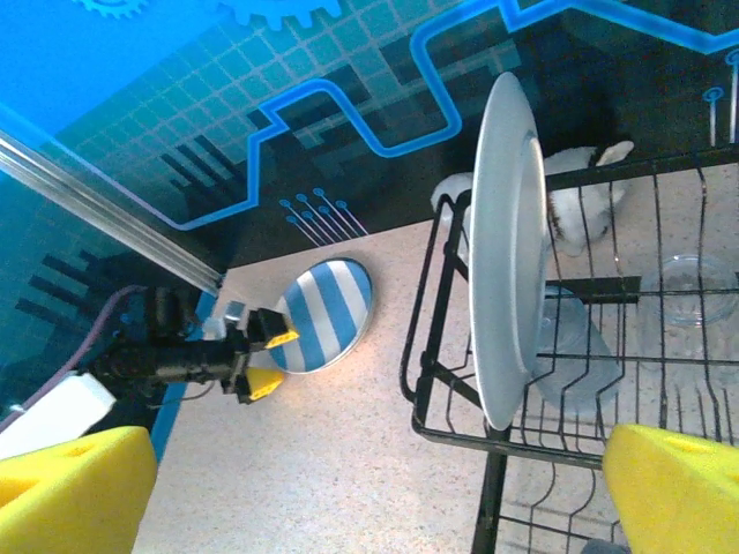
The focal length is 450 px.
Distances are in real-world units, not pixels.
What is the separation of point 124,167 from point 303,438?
0.534m

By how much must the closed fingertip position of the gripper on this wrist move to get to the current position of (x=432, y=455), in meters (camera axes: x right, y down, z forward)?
(0.072, 0.175, 0.451)

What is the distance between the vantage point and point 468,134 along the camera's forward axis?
1.916ft

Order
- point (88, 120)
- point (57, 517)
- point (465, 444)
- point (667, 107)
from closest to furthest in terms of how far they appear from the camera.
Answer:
1. point (57, 517)
2. point (465, 444)
3. point (667, 107)
4. point (88, 120)

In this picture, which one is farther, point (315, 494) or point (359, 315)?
point (359, 315)

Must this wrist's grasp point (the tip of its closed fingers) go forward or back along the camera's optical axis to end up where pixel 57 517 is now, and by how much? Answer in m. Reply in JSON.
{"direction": "back", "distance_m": 0.026}

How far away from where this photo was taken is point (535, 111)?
53.8cm

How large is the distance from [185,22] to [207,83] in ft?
0.259

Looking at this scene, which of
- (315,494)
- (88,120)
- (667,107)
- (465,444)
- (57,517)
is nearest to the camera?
(57,517)

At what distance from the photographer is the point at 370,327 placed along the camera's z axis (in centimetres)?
69.6

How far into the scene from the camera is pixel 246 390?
672 mm

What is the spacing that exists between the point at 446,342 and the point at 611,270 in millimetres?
222

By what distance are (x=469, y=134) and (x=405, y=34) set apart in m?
0.154

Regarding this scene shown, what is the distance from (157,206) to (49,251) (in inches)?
7.56

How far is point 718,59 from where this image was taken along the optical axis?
0.453 m

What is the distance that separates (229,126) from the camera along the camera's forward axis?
0.638m

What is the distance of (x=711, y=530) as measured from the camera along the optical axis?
0.066m

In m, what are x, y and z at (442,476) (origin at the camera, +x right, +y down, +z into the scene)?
(0.084, 0.227, 0.525)

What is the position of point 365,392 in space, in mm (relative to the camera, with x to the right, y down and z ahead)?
(-8, 158, 641)

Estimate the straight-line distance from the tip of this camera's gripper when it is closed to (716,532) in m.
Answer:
0.056

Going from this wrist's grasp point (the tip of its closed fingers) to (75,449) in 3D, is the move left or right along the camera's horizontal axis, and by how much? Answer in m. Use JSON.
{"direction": "left", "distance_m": 0.055}

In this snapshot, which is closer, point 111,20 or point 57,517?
point 57,517

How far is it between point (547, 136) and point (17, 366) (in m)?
0.859

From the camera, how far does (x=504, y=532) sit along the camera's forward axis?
1.511 ft

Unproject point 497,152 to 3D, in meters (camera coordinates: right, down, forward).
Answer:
(0.055, -0.057, 0.198)

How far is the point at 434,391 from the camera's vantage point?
58.4 centimetres

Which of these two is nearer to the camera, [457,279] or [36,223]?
[457,279]
